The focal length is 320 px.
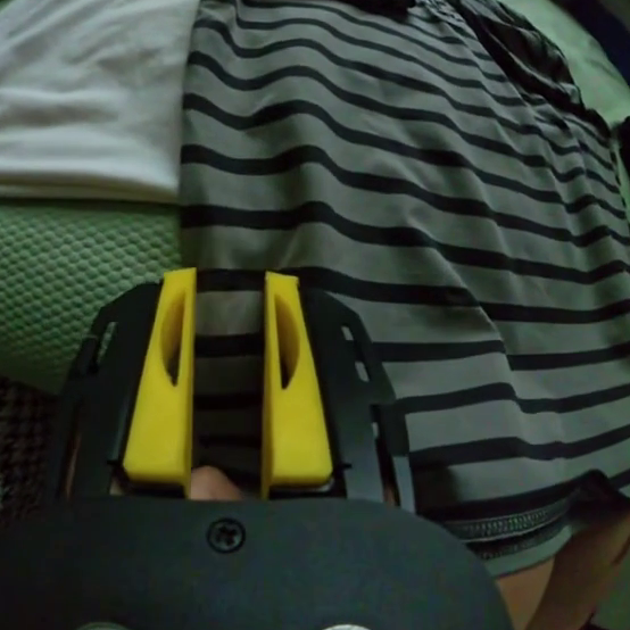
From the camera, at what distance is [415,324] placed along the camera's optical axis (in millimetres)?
248

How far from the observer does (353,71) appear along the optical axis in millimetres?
250

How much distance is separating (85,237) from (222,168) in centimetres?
11.0

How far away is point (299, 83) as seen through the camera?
8.78 inches

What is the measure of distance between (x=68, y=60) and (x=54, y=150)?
4.37 inches

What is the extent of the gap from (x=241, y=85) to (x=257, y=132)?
53mm

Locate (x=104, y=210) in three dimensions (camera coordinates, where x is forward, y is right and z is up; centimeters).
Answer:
(18.3, -14.5, 7.4)

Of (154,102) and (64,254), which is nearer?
(64,254)

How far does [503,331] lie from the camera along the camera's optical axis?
27.0 centimetres

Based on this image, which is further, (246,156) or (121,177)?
(246,156)

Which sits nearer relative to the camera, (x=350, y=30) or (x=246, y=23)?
(x=246, y=23)

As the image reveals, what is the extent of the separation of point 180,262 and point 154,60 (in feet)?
0.616

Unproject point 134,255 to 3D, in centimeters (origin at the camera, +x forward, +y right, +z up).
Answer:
(18.7, -11.9, 4.0)

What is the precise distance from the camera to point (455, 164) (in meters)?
0.271

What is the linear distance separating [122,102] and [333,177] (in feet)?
0.602

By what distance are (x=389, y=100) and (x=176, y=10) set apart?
0.732ft

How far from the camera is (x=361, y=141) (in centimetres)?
24.7

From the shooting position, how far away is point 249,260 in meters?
0.212

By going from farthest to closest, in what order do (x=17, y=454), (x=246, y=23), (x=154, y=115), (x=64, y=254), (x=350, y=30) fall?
(x=17, y=454), (x=350, y=30), (x=246, y=23), (x=154, y=115), (x=64, y=254)

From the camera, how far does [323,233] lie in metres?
0.221

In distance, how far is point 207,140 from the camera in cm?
20.4

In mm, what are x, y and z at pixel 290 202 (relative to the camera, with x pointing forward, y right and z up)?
(220, -15, 80)

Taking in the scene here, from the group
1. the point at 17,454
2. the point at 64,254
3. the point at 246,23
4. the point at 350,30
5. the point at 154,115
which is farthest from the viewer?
the point at 17,454
